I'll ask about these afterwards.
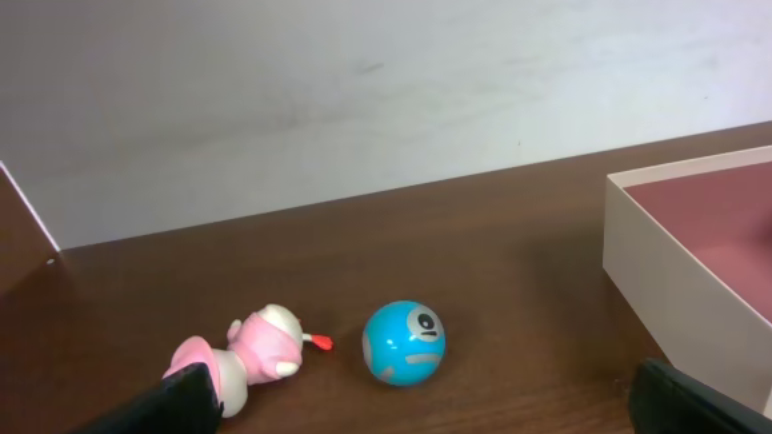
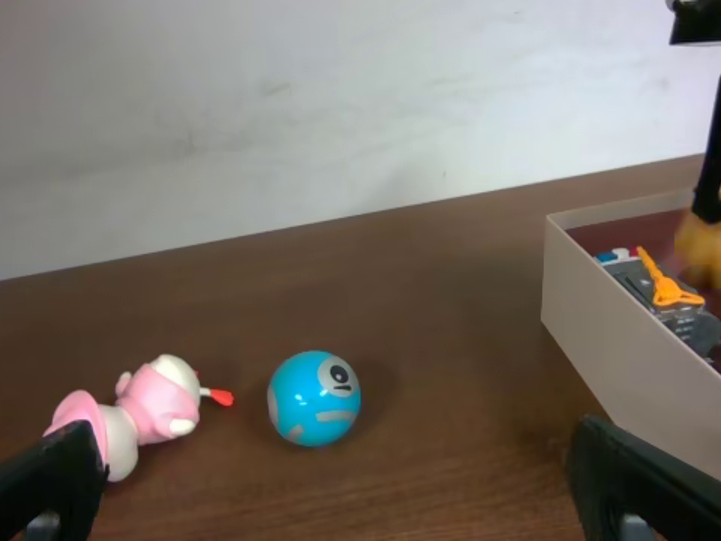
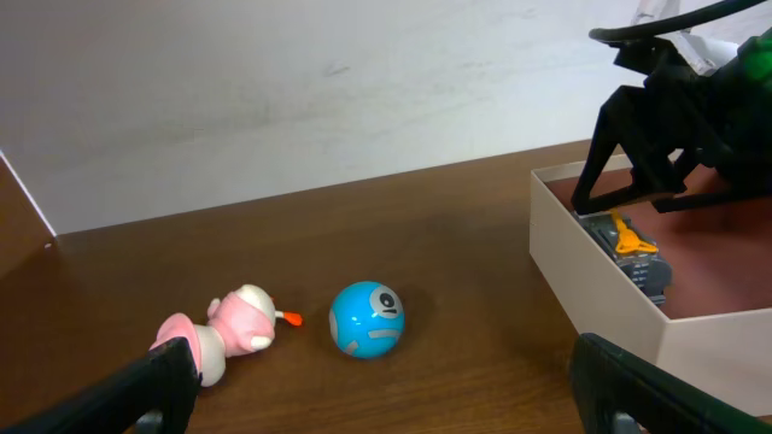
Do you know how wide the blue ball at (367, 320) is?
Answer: 2.2in
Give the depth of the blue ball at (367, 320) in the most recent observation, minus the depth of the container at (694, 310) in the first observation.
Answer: 1.5in
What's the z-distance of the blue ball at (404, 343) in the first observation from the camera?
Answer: 11.3in
